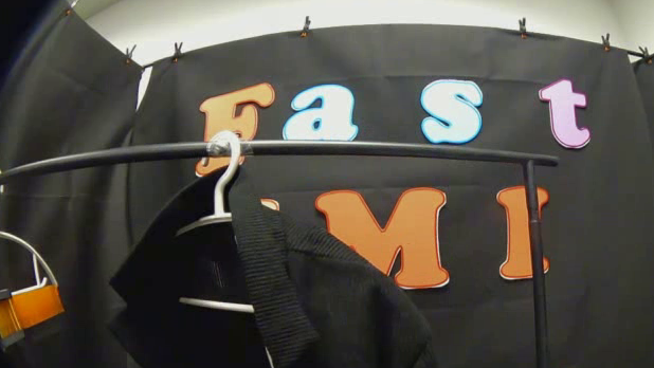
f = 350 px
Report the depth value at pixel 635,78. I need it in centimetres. 102.4 cm
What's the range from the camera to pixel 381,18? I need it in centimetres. 135.0 cm
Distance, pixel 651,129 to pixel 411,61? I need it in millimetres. 1133 mm
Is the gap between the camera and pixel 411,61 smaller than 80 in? yes
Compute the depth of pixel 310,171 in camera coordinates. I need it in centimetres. 107.2 cm
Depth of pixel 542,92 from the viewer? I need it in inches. 41.1 in
